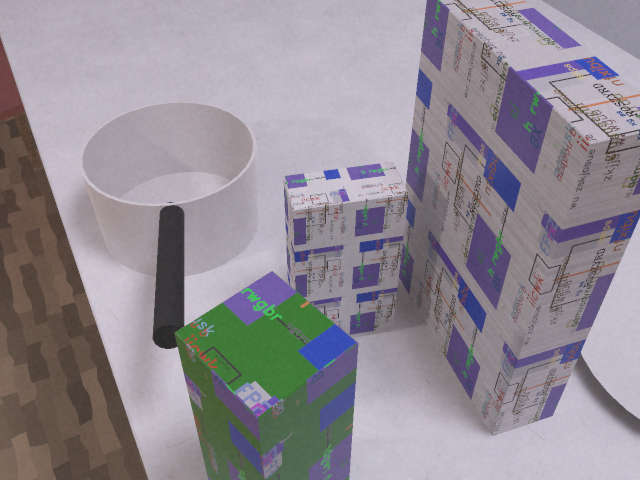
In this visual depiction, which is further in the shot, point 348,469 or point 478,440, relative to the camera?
point 478,440

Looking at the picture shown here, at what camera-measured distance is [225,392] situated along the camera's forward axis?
350 millimetres

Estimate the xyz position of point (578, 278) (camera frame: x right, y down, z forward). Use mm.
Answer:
(163, 24, 432)

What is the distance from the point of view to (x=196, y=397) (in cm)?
39.9

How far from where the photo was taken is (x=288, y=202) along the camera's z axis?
51.9 centimetres

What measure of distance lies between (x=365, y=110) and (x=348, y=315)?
1.230 feet

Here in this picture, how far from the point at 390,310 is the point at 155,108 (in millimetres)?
334

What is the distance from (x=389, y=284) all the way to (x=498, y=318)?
0.11m

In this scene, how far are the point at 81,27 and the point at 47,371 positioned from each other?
0.85 meters

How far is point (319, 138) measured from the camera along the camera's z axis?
0.84 meters

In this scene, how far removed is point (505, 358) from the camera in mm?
494

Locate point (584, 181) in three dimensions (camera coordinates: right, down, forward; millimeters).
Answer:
(142, -32, 368)

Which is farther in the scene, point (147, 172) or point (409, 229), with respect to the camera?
point (147, 172)

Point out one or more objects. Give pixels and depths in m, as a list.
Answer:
- box (347, 243): 0.534 m

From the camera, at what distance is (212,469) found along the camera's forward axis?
458 mm

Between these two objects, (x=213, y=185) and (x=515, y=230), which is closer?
(x=515, y=230)

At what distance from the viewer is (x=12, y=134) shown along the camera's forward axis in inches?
88.12

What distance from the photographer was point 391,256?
0.56m
